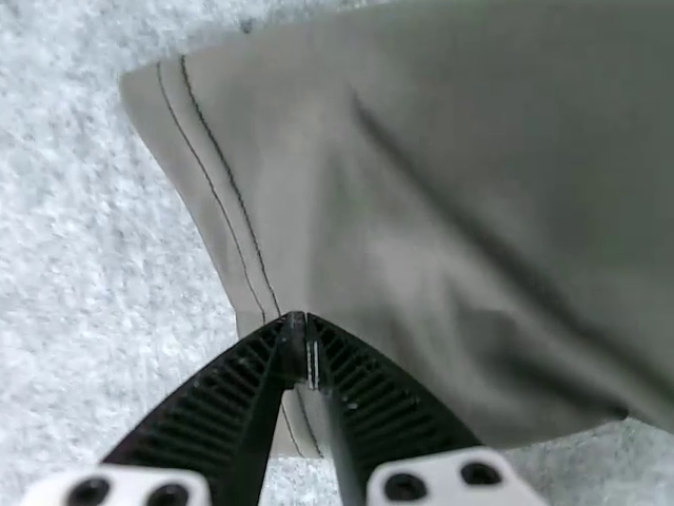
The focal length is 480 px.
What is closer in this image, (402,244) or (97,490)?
(97,490)

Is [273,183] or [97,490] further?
[273,183]

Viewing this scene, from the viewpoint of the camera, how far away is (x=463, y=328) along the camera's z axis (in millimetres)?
163

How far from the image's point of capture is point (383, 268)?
158mm

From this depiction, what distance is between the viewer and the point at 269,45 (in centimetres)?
13.4

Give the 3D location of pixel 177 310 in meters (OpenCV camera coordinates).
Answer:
(-0.056, 0.023, 0.180)

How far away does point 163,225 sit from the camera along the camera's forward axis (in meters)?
0.165

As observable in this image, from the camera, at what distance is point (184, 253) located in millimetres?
169

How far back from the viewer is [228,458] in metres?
0.081

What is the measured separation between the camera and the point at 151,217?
0.163 metres

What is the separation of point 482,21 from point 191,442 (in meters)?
0.131

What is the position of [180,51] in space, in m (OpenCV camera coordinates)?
(-0.042, -0.057, 0.140)

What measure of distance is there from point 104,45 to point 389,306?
0.388 feet

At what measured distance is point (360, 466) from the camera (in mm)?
80

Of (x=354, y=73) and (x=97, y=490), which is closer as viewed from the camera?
(x=97, y=490)

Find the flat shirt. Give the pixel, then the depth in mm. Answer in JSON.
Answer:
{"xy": [442, 211], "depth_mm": 150}

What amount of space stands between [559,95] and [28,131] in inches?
6.46
